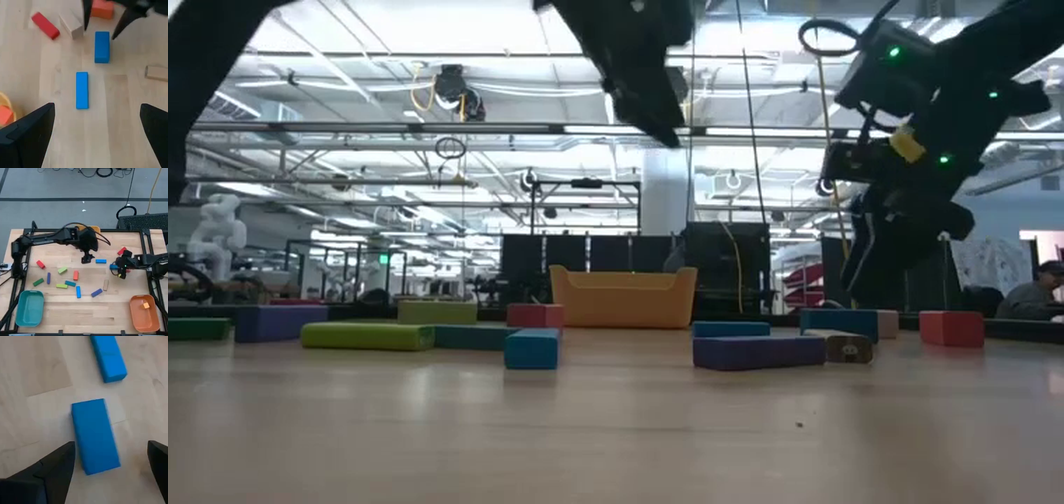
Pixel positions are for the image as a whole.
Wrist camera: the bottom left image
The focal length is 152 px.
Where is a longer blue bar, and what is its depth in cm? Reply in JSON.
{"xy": [107, 357], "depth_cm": 16.0}
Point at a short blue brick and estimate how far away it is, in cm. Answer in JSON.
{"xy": [95, 435], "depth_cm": 12.8}
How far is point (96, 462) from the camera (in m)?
0.123
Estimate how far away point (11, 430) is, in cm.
14.2
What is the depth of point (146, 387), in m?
0.180
